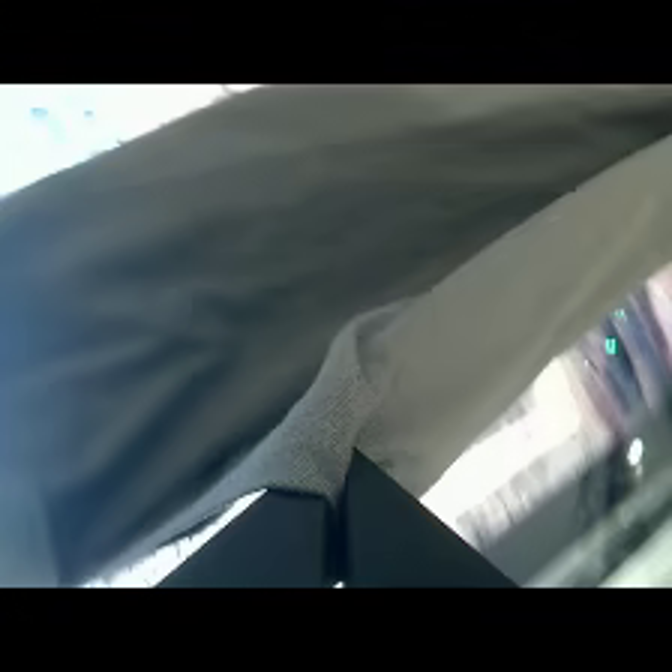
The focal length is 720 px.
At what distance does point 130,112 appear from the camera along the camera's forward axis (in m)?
0.303
